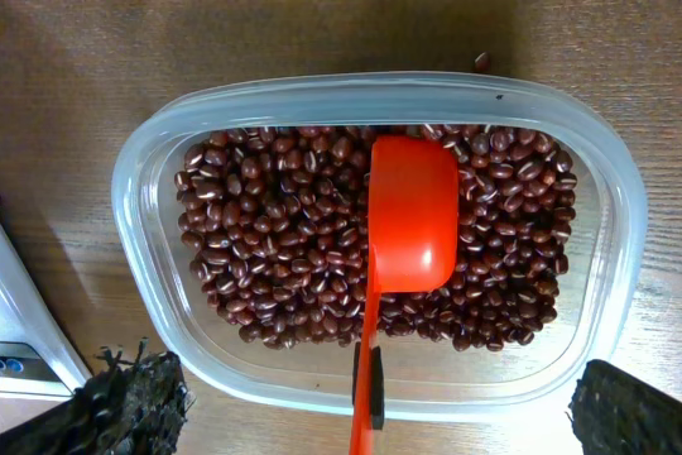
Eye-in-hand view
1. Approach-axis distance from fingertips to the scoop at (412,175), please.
Projected onto the approach axis, the distance from the fingertips to the scoop at (412,175) comes to 0.054 m.
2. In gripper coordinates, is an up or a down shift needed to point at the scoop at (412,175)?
To aim directly at the scoop at (412,175), the end effector must shift, in its own frame, up.
